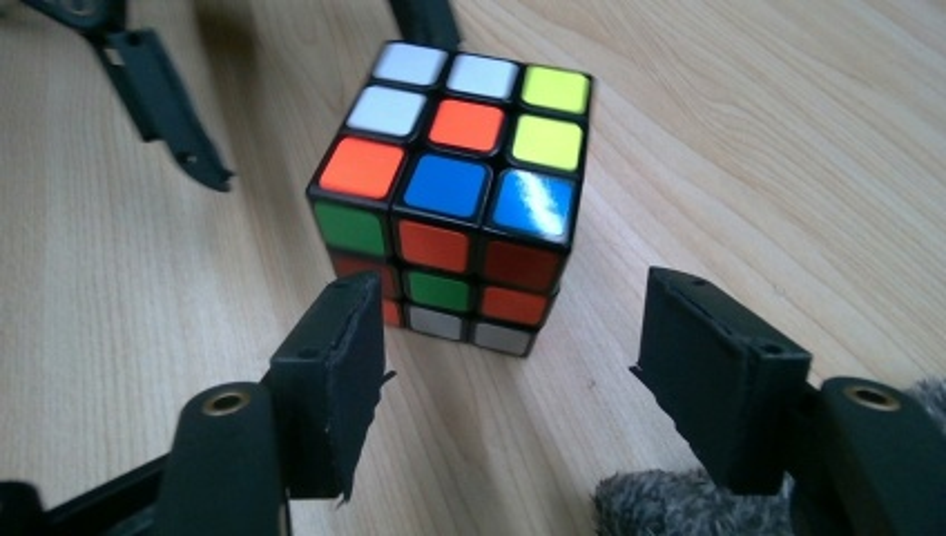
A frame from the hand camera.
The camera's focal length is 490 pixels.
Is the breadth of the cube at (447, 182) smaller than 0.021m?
no
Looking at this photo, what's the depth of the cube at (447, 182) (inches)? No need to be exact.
3in
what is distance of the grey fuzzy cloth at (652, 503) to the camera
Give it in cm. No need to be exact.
10cm
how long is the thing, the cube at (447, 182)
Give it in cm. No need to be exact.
7cm
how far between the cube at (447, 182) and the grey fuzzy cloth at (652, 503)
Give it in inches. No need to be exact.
3in
